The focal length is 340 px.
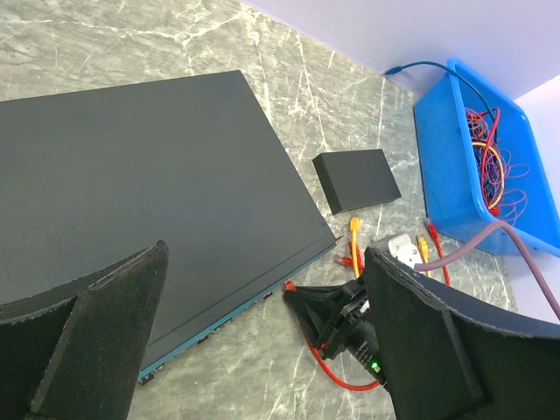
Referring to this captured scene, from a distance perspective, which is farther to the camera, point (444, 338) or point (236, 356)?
point (236, 356)

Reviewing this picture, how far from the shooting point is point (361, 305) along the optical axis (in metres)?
0.345

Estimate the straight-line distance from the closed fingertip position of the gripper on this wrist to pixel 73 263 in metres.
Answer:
0.241

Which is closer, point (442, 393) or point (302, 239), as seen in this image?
point (442, 393)

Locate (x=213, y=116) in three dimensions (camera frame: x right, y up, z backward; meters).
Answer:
(-0.085, 0.123, -0.443)

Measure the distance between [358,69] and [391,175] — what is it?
0.271m

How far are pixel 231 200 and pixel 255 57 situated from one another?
307mm

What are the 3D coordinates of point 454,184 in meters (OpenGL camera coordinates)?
(0.326, 0.052, -0.632)

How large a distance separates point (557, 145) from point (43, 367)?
3.289ft

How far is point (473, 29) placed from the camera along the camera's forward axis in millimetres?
690

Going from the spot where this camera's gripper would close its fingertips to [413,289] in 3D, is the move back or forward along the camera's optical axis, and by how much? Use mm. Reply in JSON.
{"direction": "back", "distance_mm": 53}

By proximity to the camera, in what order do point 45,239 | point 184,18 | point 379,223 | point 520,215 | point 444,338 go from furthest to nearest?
point 520,215
point 379,223
point 184,18
point 45,239
point 444,338

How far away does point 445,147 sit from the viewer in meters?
0.676

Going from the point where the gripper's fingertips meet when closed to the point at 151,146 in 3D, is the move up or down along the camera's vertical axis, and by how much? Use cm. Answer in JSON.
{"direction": "up", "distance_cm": 9.2}

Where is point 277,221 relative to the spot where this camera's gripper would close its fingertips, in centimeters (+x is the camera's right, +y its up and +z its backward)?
(0.5, 0.5, -29.0)

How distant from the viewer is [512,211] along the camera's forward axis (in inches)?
30.71

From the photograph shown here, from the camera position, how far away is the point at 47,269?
295mm

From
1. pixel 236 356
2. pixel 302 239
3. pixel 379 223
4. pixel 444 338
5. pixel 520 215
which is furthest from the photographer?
pixel 520 215

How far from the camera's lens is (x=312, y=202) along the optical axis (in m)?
0.481

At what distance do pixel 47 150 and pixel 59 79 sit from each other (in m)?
0.127

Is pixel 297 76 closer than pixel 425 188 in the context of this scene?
Yes

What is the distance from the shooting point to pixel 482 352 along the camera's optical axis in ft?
0.207

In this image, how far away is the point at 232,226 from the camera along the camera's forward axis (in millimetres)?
403

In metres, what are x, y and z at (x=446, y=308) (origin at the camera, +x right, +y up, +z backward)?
(0.040, -0.023, -0.082)

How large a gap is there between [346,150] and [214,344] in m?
0.410

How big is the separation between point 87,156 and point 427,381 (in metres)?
0.361

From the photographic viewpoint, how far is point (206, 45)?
53.8 centimetres
